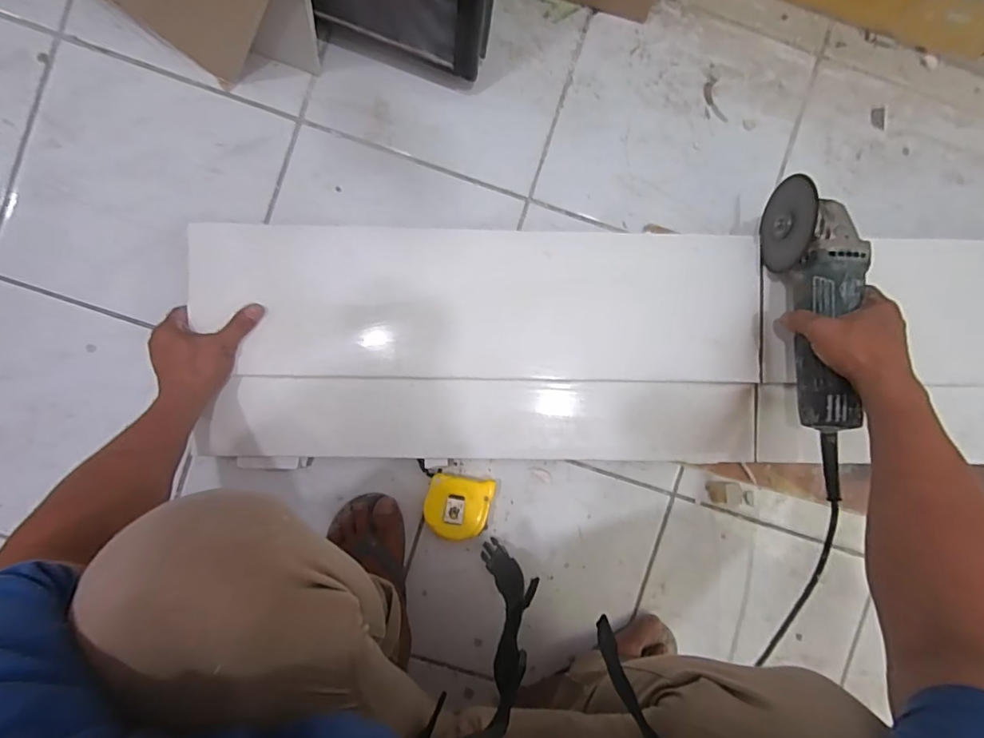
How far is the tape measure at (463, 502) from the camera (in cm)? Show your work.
Endpoints: (423, 505), (491, 505)
Actual span ≈ 8.4 cm
Span in the image = 491 − 423 = 68 px
Focal length ≈ 490 px
Distance from the camera = focal length × actual span / span in the image = 490 × 8.4 / 68 = 60.5 cm
